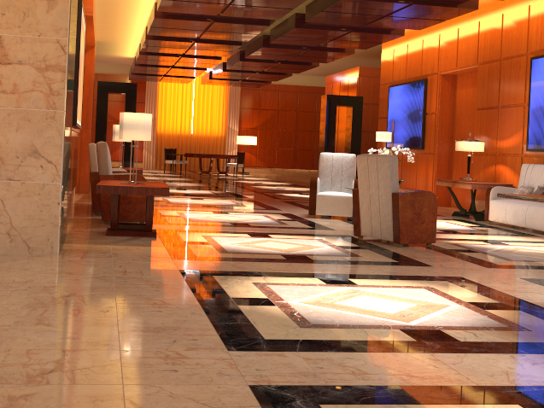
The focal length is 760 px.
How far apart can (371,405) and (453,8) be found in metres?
9.87

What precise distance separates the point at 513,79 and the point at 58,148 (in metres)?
8.69

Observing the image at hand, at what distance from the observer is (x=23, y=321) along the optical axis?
3880 mm

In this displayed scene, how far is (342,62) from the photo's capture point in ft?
87.3

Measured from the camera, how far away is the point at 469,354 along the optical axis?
3.83m

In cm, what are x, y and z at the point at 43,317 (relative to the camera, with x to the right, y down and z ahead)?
(-121, 61, 398)

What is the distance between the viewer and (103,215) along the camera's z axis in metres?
8.66

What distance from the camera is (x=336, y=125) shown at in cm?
2374

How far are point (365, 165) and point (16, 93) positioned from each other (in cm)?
390

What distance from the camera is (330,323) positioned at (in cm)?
430

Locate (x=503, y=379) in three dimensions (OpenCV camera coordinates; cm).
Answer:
(100, 76, 344)

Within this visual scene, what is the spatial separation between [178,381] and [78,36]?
20.4 ft

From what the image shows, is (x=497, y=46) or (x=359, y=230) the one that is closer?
(x=359, y=230)

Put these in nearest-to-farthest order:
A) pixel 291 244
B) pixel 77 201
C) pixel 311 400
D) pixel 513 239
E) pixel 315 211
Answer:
1. pixel 311 400
2. pixel 291 244
3. pixel 513 239
4. pixel 315 211
5. pixel 77 201

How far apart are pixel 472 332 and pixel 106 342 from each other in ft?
6.62

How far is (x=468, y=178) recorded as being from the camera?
12.6 meters

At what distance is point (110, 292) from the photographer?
4.78 meters

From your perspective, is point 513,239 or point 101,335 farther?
point 513,239

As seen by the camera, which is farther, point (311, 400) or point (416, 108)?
point (416, 108)

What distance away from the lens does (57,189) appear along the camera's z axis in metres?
6.13

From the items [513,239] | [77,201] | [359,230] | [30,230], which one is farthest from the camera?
[77,201]

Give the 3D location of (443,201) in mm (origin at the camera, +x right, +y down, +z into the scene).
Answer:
(3399, -74, 15435)

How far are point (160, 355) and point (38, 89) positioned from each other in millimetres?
3374
